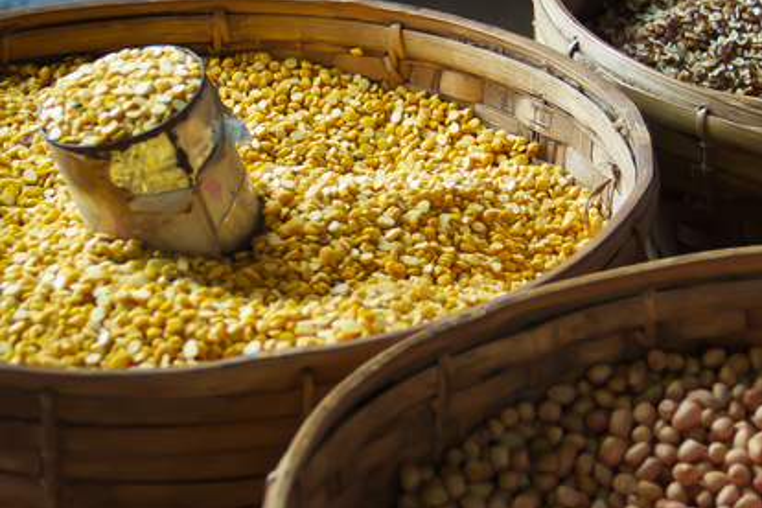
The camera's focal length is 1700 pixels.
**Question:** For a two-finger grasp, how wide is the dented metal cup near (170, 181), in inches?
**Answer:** 3

